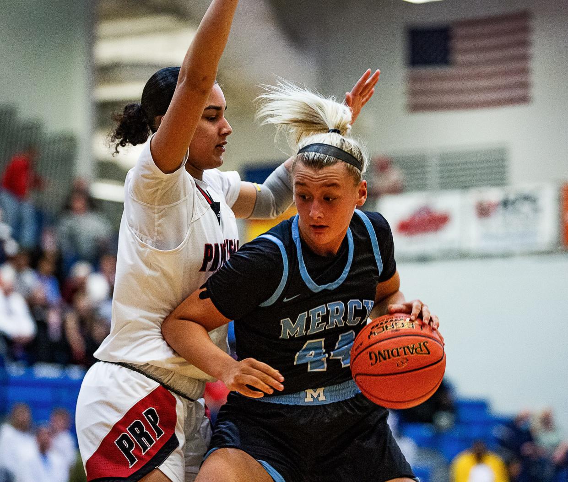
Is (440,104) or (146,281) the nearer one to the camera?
(146,281)

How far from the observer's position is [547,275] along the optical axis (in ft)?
42.1

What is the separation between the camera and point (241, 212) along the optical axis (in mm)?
3363

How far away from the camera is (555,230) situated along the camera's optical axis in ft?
41.9

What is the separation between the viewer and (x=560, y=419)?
12.3 metres

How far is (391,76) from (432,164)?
2.14 m

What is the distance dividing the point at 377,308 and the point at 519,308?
1072 cm

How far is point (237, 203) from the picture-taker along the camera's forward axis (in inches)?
131

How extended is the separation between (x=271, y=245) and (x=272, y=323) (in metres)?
0.26

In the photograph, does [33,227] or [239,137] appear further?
[239,137]

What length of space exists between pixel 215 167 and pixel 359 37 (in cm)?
1412

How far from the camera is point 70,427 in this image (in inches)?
336

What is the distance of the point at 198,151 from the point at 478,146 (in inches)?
505

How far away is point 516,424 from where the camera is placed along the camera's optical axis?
11008 millimetres

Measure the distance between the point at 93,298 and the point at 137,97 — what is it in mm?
6434

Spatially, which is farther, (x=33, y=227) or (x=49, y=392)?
(x=33, y=227)

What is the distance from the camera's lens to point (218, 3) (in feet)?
7.54

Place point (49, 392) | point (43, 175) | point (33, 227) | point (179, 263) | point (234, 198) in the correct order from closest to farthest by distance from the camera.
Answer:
point (179, 263) < point (234, 198) < point (49, 392) < point (33, 227) < point (43, 175)

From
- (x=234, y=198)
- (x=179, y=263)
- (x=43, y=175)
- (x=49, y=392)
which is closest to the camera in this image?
(x=179, y=263)

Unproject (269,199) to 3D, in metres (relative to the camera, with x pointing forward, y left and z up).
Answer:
(3.40, 0.06, 0.18)

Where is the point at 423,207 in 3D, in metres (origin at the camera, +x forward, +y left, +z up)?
(13.56, -2.45, 0.59)

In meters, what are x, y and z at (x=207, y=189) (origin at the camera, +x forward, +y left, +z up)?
(2.87, 0.28, 0.19)

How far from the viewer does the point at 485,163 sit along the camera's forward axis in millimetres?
14773
